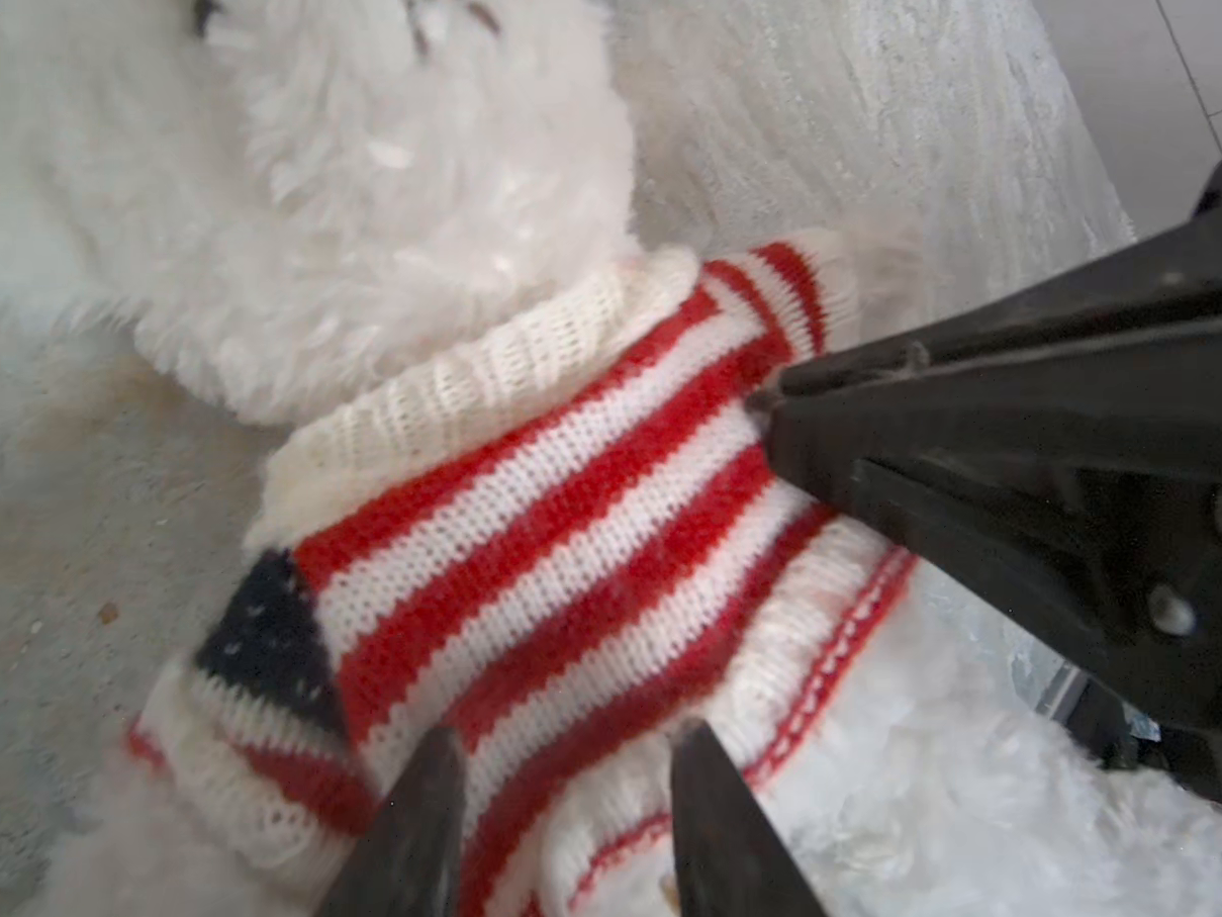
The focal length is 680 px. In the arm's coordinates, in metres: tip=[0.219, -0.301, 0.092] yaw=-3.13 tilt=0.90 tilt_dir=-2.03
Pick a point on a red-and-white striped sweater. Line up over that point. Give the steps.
Red-and-white striped sweater: at (552, 499)
Going straight down, the gripper lands at: (534, 751)
Error right in the picture ≈ 0.000 m
Error up in the picture ≈ 0.034 m
Picture right, in the arm's axes = (cos(yaw), sin(yaw)) = (cos(-3.13), sin(-3.13)) = (-1.000, -0.012)
Picture up, in the arm's axes = (-sin(yaw), cos(yaw)) = (0.012, -1.000)
Move = error right × picture right + error up × picture up = 0.000 × (-1.000, -0.012) + 0.034 × (0.012, -1.000) = (0.000, -0.034) m
New position = tip + move = (0.219, -0.301) + (0.000, -0.034) = (0.219, -0.335) m
Length of the move = √(0.000² + (-0.034)²) = 0.034 m
Lined up already (within 0.02 m)? 0.034 ≥ 0.02, so no
